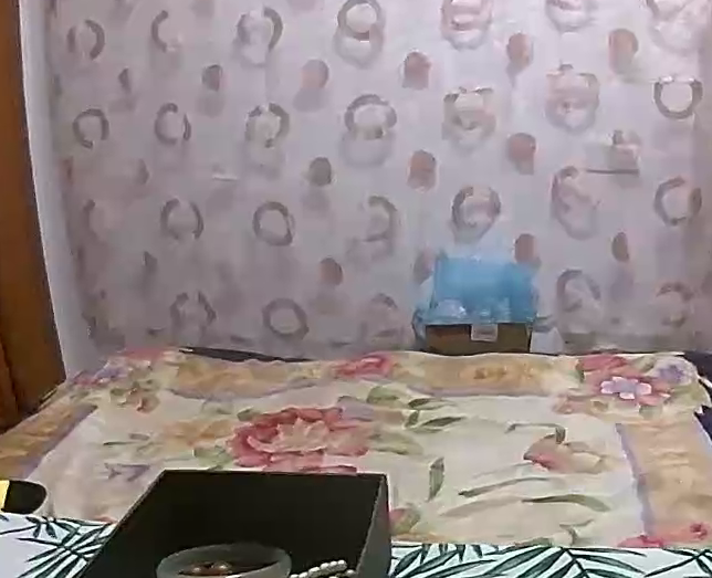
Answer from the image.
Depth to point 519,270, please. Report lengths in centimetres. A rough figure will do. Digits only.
209
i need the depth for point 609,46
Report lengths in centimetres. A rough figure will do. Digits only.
190
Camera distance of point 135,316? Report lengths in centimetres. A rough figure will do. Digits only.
236
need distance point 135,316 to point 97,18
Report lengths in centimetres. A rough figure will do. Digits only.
110
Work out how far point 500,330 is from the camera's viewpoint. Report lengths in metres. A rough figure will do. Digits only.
1.96
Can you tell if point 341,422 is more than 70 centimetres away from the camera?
Yes
